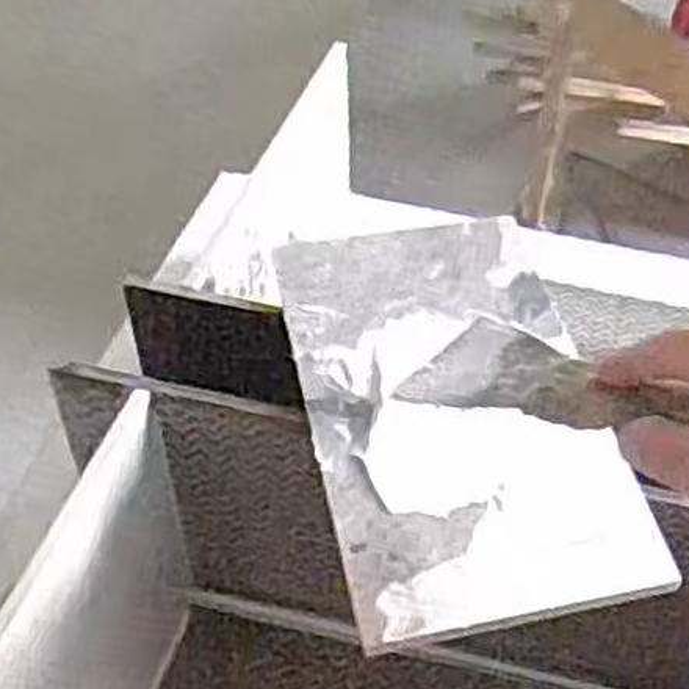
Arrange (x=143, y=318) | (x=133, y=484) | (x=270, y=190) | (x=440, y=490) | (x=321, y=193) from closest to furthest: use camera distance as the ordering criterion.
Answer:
(x=440, y=490)
(x=133, y=484)
(x=143, y=318)
(x=270, y=190)
(x=321, y=193)

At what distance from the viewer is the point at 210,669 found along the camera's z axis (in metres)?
0.686

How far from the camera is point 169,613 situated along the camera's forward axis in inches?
26.70

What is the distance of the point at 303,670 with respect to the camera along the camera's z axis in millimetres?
684

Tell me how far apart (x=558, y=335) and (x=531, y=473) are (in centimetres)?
10.0

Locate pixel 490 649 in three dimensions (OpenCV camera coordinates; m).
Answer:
(0.093, 0.194, 0.694)

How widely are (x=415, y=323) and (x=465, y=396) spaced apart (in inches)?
4.52

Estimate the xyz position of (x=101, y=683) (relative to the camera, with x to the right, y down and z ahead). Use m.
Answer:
(-0.132, 0.185, 0.613)

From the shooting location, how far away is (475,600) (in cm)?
49.4

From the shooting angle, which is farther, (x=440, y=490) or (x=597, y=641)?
(x=597, y=641)

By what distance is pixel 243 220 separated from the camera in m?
0.726

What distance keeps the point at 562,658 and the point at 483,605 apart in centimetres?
22.6

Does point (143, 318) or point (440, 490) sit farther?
point (143, 318)

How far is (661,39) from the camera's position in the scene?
5.055 feet

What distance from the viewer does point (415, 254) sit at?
66.5cm

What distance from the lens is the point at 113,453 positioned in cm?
57.9

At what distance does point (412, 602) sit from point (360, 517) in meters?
0.051

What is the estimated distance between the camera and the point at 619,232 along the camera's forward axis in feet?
7.542

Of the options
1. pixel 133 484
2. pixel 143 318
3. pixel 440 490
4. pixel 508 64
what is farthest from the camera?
pixel 508 64

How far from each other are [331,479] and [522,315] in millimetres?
158

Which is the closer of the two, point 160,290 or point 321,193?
point 160,290

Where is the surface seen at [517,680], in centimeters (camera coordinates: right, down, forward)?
(10.9, 21.2, 68.7)

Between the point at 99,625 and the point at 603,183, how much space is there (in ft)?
6.063
